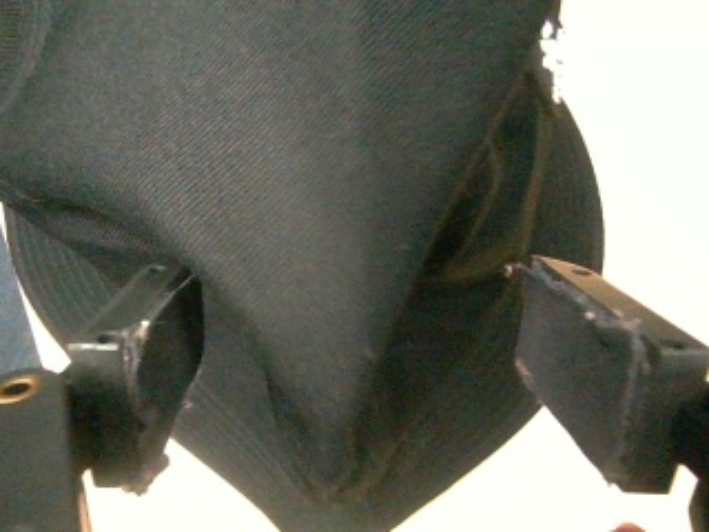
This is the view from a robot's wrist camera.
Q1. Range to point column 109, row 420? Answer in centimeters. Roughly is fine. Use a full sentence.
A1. Seen from the camera, point column 109, row 420 lies at a depth of 7 cm.

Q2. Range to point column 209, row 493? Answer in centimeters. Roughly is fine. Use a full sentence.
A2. Seen from the camera, point column 209, row 493 lies at a depth of 33 cm.

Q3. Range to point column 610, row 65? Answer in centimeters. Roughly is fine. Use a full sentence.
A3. Seen from the camera, point column 610, row 65 lies at a depth of 39 cm.

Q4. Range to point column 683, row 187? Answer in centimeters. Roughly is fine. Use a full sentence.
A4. Seen from the camera, point column 683, row 187 lies at a depth of 38 cm.

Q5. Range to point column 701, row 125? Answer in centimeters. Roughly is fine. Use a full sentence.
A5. Seen from the camera, point column 701, row 125 lies at a depth of 39 cm.

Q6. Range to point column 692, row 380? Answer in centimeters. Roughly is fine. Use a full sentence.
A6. Seen from the camera, point column 692, row 380 lies at a depth of 7 cm.

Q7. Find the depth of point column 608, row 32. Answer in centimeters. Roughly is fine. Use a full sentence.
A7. Point column 608, row 32 has a depth from the camera of 39 cm.

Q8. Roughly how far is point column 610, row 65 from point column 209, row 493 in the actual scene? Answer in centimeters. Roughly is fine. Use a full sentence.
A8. Point column 209, row 493 lies at a distance from point column 610, row 65 of about 44 cm.

